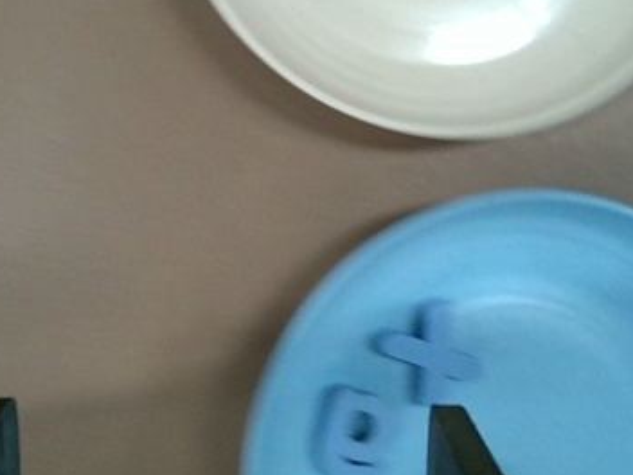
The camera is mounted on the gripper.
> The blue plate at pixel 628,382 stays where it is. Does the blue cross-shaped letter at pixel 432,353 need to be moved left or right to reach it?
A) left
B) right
B
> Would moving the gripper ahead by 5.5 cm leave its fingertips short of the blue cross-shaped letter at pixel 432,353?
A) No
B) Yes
B
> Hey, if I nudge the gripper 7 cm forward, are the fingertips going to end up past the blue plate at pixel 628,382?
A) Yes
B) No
B
